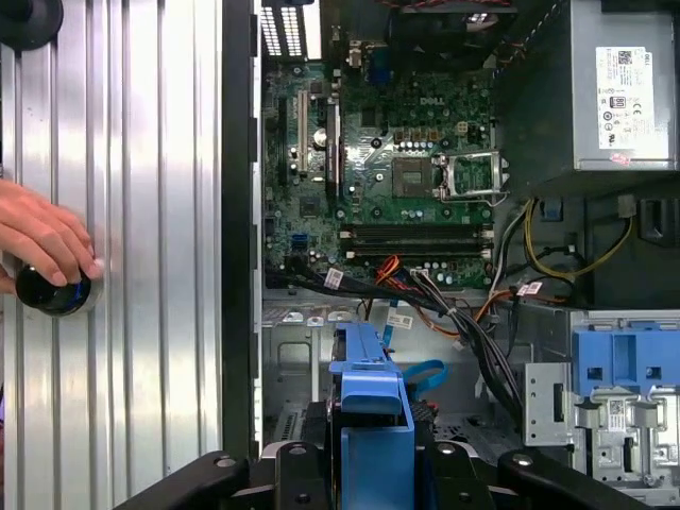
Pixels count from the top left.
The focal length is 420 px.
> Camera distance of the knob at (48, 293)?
41.4 cm
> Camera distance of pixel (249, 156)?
29.6 cm
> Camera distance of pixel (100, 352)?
46.5 cm
